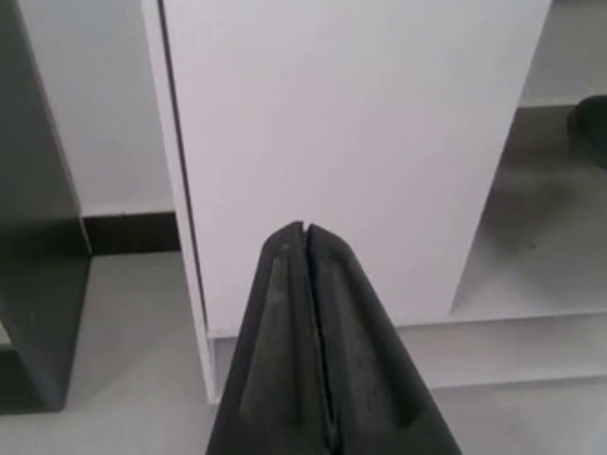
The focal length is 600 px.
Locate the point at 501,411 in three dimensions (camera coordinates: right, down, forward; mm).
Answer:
(232, 218, 707)

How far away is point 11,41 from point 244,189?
33.9cm

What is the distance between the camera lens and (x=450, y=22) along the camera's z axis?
0.413 meters

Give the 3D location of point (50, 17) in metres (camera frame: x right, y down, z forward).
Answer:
(-0.278, -0.230, 0.652)

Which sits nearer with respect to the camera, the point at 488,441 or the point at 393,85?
the point at 393,85

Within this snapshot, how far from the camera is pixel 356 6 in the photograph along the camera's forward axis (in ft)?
1.301

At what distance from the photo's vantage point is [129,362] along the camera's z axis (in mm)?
732

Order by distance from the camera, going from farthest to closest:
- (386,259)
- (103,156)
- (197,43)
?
(103,156) → (386,259) → (197,43)

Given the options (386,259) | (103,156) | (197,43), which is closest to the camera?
(197,43)

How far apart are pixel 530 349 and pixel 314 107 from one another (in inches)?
17.34

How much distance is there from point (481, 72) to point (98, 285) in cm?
59.7

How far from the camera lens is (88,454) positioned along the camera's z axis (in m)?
0.641

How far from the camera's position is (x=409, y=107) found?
454mm

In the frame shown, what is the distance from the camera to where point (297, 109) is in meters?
0.444

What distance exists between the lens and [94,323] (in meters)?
0.776

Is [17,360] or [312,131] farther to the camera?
[17,360]

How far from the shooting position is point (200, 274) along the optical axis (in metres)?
0.549

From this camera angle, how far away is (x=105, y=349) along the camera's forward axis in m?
0.745

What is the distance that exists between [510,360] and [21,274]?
55.8cm

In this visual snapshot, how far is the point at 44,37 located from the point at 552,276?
61.8cm

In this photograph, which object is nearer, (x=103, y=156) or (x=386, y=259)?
(x=386, y=259)

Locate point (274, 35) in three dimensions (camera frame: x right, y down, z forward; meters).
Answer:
(-0.020, -0.126, 0.404)

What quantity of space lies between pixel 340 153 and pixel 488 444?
16.02 inches
